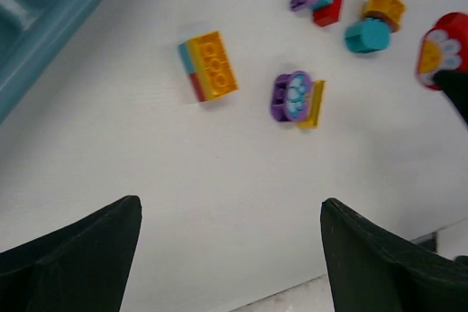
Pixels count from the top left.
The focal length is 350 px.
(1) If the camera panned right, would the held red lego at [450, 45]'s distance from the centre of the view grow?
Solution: no
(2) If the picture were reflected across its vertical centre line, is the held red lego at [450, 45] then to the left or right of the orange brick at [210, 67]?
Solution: left
